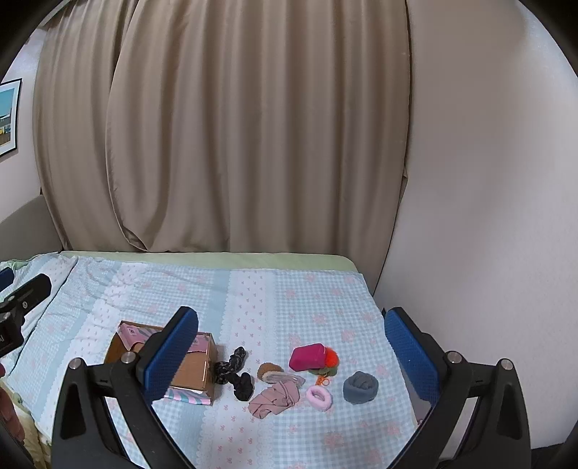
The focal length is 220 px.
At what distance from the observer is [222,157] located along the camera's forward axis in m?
0.843

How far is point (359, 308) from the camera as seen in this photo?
739 millimetres

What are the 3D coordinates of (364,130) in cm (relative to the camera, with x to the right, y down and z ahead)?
(26.9, -41.6, 68.9)

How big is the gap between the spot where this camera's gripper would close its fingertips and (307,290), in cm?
70.3

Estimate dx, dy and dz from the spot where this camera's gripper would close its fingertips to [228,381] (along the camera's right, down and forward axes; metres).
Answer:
(-0.161, 0.318, 0.355)

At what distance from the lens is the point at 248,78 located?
63.5 centimetres

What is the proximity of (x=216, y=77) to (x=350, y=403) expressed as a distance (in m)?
1.176

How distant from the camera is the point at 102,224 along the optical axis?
33.45 inches

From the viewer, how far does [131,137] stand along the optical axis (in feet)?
2.227

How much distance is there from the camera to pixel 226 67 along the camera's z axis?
61.2 centimetres

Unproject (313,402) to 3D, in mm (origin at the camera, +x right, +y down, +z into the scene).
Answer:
(57, 376, 432)

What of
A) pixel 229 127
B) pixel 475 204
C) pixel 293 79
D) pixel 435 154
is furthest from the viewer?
pixel 229 127

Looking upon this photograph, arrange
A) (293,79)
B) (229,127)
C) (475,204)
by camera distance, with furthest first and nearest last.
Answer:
(229,127) → (293,79) → (475,204)

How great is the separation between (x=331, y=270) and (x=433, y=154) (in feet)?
1.988

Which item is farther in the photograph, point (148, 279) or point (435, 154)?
point (148, 279)

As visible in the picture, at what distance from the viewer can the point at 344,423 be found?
406 mm

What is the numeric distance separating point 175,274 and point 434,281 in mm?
993

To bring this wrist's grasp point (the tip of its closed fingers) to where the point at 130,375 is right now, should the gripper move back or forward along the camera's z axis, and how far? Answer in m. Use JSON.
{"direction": "back", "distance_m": 0.076}

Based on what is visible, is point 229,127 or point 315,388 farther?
point 229,127

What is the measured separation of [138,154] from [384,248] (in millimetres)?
1182

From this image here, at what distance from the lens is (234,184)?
890 millimetres

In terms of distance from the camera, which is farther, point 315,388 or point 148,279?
point 148,279

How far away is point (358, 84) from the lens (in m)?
0.612

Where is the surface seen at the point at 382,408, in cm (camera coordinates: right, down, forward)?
(24.4, 43.0, 42.5)

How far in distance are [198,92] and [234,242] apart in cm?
69.6

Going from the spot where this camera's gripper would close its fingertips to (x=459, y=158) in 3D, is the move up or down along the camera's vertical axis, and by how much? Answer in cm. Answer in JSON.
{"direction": "up", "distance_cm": 27.7}

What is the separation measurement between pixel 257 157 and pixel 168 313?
692 mm
